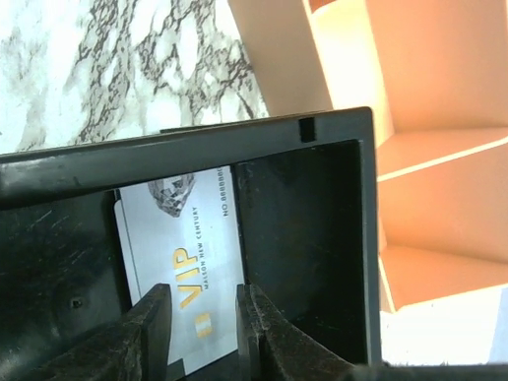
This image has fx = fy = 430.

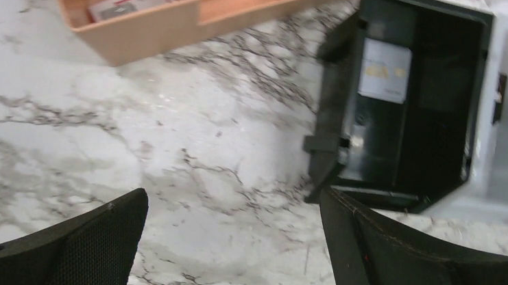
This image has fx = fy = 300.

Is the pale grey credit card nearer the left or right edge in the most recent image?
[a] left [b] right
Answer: [b]
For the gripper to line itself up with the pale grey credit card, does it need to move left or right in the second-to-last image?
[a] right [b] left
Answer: [b]
